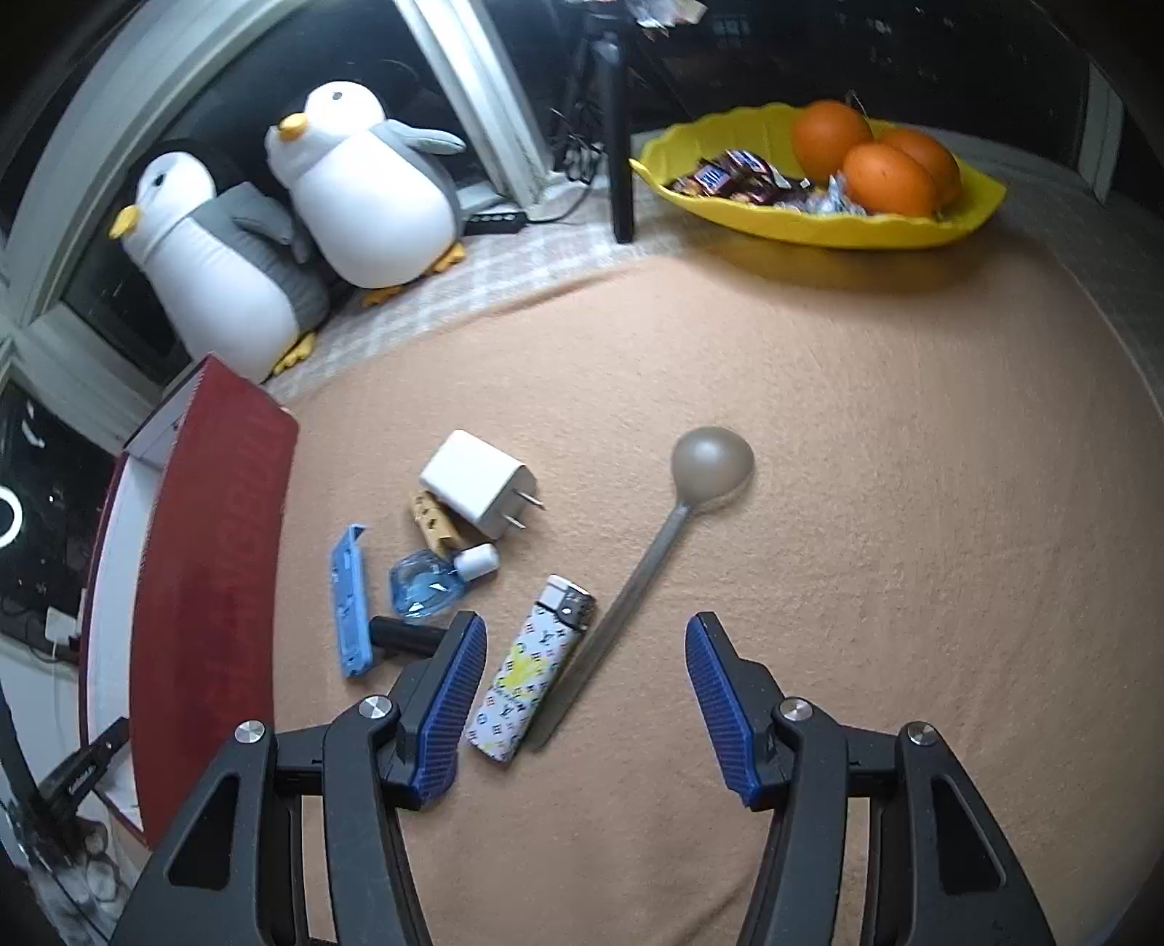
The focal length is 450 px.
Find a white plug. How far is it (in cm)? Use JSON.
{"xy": [474, 477], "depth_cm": 20.1}
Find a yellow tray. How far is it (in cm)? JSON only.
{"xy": [709, 132], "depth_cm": 26.1}
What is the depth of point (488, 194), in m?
0.353
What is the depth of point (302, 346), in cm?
35.1
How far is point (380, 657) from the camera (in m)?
0.203
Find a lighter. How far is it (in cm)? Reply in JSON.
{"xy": [559, 618], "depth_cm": 17.7}
